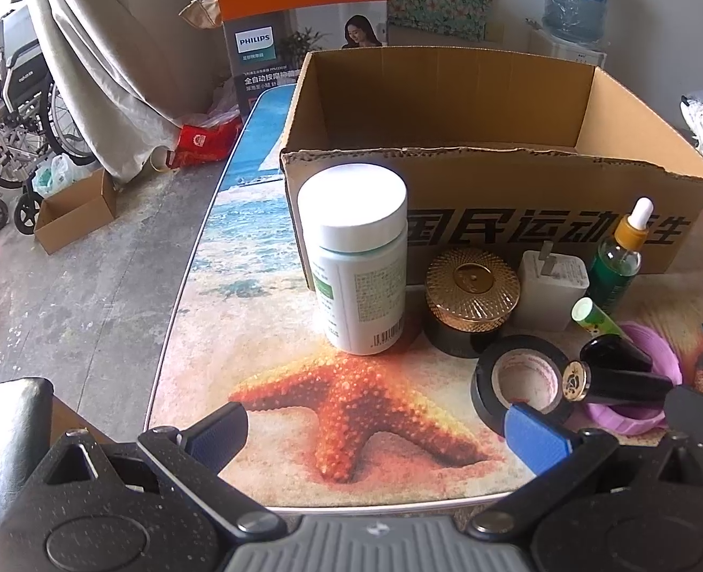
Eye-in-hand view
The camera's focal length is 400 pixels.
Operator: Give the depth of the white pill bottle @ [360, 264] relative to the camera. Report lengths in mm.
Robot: 196
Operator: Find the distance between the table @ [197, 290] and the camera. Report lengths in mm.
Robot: 315
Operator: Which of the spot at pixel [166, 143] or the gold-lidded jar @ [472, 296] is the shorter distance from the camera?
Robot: gold-lidded jar @ [472, 296]
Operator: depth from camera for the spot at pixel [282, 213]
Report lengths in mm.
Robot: 369
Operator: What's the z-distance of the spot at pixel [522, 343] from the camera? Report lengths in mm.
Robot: 241
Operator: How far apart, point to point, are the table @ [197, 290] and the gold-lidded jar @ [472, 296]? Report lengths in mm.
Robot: 218
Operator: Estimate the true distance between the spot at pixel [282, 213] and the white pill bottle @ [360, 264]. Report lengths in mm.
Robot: 196
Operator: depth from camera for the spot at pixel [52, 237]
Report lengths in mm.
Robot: 1126
